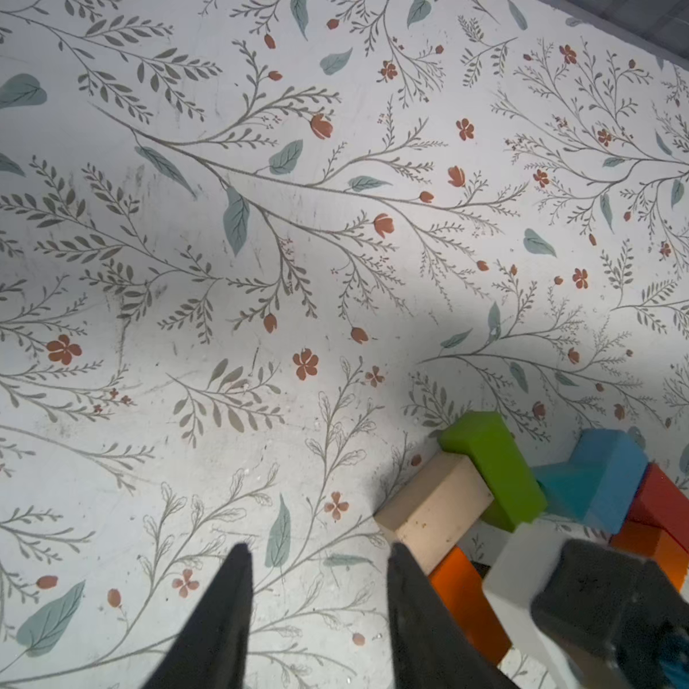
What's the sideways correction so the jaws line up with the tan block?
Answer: Close to 63mm to the right.
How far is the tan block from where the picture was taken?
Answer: I'd estimate 207mm.
